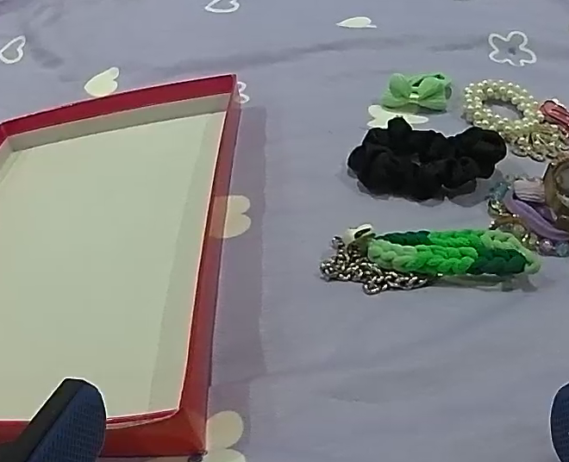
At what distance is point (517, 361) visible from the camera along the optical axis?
7.54 inches

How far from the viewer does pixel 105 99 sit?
398mm

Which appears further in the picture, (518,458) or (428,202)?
(428,202)

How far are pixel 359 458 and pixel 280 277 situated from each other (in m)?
0.11

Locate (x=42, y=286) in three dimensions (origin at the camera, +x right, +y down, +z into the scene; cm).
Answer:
(-13.6, 3.1, 27.6)

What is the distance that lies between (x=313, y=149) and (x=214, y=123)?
89 mm

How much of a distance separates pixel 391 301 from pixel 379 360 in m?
0.04

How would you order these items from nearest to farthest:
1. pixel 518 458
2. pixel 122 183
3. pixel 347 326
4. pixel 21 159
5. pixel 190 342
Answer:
pixel 518 458 < pixel 190 342 < pixel 347 326 < pixel 122 183 < pixel 21 159

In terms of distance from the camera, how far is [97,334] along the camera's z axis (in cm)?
24.2

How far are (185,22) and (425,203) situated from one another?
1.094ft

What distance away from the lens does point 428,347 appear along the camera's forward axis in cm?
20.7

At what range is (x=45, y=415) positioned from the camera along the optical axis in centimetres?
9.1

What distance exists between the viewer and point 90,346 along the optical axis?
237 mm

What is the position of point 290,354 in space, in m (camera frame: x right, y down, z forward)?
(0.002, 0.051, 0.216)

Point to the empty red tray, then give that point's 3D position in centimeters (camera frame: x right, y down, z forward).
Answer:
[216,201], at (-3.5, -1.5, 27.6)

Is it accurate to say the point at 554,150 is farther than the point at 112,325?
Yes

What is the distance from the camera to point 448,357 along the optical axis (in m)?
0.20

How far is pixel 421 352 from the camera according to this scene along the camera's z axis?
20.6cm
